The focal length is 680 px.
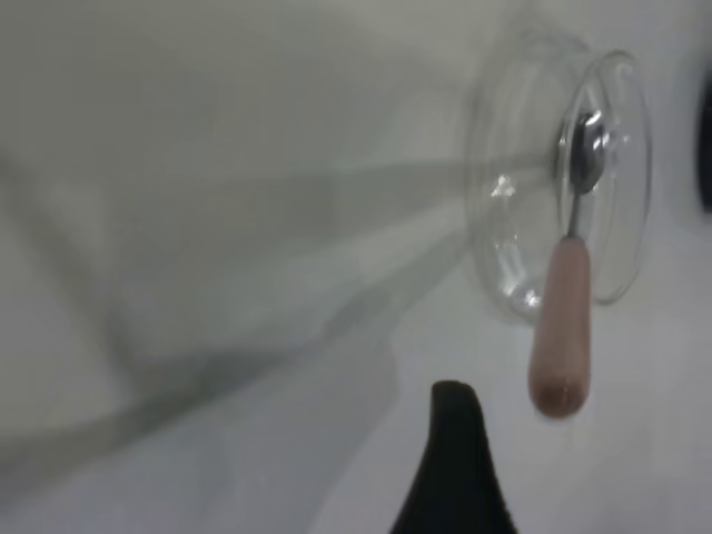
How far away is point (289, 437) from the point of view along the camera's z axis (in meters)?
0.15

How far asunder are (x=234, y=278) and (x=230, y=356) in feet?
0.05

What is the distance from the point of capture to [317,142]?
0.485 feet

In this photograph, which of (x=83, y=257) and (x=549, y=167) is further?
(x=549, y=167)

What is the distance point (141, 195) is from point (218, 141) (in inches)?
0.76

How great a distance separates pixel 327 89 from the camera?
149mm

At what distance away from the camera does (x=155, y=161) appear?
0.386ft

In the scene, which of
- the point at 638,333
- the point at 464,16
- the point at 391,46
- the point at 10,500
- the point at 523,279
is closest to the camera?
the point at 10,500

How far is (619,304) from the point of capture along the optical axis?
0.29 m

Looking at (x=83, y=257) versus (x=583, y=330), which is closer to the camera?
(x=83, y=257)

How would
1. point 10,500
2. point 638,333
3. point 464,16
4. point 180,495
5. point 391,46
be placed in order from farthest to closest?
point 638,333
point 464,16
point 391,46
point 180,495
point 10,500

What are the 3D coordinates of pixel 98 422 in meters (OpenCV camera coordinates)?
(-0.043, 0.024, 0.113)

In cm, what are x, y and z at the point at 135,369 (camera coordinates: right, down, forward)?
(-3.9, 1.6, 11.7)

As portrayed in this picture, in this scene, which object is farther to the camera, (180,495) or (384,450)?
(384,450)

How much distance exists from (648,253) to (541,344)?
0.686 feet

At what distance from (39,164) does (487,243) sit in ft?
0.44

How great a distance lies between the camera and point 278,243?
14.1cm

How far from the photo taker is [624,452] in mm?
314

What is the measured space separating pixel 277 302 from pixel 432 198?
60 mm

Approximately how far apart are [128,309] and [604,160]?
0.21m

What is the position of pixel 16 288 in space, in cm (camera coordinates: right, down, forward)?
(-5.1, 0.2, 10.1)

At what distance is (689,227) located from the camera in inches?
14.20

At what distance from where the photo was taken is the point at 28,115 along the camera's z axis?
0.10 meters
